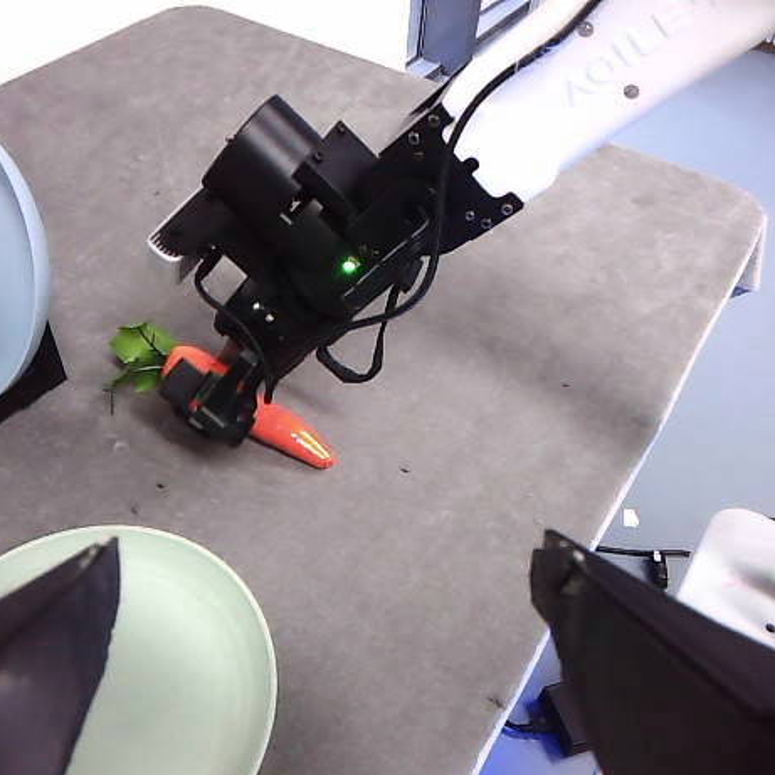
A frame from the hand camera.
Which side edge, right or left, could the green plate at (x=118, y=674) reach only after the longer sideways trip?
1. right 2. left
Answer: 1. right
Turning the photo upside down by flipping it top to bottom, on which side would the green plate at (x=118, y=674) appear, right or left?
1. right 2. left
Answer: 2. left
